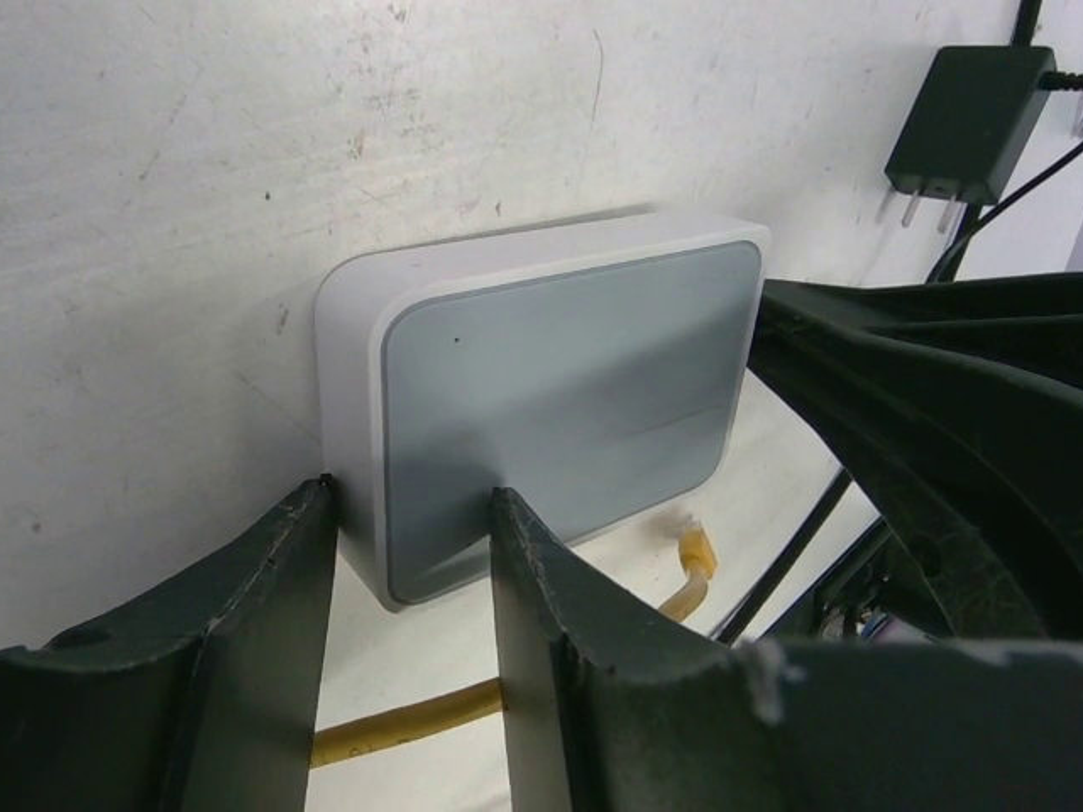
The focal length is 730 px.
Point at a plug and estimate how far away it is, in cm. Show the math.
Location: (977, 105)
Edge pixels: (912, 106), (1019, 156)
Apparent size = √((1019 − 912)² + (156 − 106)²) = 118 px
Physical size ≈ 4.0 cm
Depth = focal length × physical size / apparent size = 730 × 4.0 / 118 = 24.7 cm
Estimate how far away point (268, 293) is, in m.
0.128
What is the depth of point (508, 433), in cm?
14.2
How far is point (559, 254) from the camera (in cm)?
13.7
